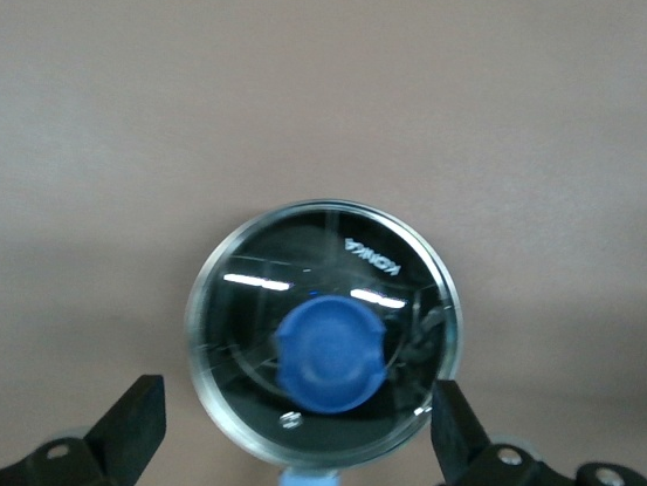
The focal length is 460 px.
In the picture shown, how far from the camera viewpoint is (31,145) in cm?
35.6

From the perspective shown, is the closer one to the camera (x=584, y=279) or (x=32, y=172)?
(x=32, y=172)

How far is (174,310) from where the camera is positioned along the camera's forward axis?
36.3cm

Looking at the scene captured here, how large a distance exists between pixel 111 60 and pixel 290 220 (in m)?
0.211

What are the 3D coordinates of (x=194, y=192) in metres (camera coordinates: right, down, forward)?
(-0.103, -0.040, 0.363)

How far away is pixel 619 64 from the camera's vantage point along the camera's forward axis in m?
0.381

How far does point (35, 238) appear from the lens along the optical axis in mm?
356

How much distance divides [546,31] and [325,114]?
20.3cm

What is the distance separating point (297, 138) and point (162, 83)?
117 millimetres

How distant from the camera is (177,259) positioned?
363 millimetres

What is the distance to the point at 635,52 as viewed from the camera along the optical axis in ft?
1.252

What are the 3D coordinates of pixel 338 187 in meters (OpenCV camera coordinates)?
(0.012, -0.045, 0.369)

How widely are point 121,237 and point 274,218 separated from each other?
0.498 feet

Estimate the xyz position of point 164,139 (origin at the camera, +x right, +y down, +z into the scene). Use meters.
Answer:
(-0.127, -0.083, 0.362)

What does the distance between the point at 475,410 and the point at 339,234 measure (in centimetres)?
20.0

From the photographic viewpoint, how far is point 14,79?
13.97 inches

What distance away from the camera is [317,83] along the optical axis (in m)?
0.368

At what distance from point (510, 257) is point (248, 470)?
275 millimetres

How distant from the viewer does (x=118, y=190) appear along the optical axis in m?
0.360
